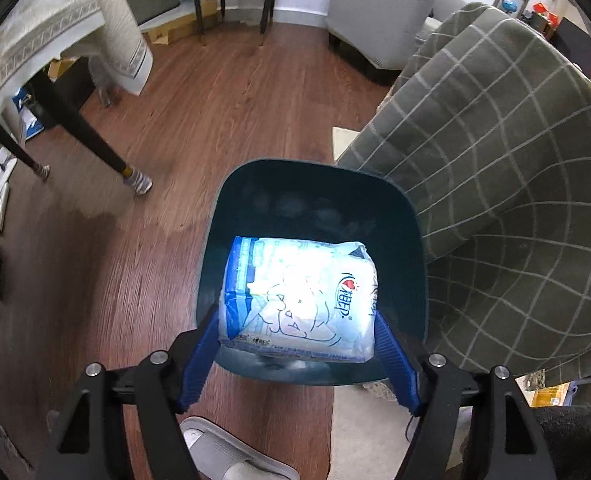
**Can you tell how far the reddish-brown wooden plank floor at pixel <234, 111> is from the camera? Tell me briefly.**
The camera is separated from the reddish-brown wooden plank floor at pixel <234, 111> by 685 millimetres.

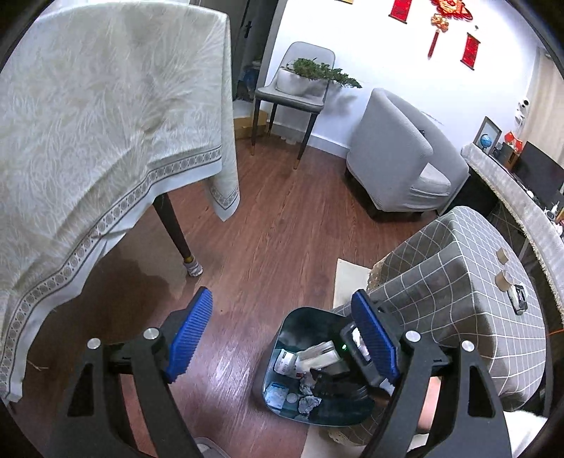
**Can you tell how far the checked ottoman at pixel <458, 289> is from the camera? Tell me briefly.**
The camera is separated from the checked ottoman at pixel <458, 289> by 229 millimetres.

